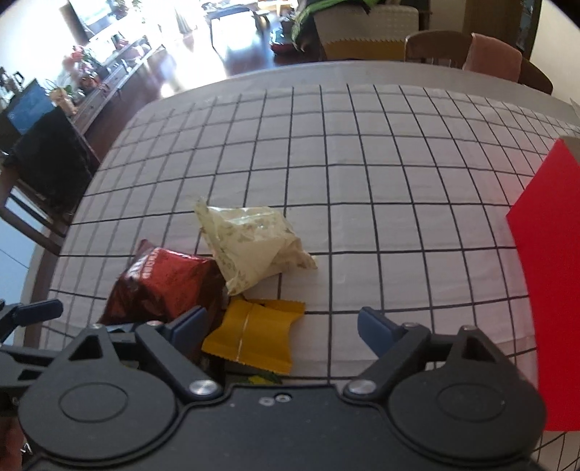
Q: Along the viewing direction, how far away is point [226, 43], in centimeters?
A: 258.8 cm
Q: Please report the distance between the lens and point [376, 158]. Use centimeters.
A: 24.2 cm
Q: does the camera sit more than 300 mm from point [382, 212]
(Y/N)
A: N
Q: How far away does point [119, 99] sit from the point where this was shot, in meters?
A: 2.289 m
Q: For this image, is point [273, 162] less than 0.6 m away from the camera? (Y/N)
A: Y
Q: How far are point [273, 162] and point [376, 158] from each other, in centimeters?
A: 10.1 cm
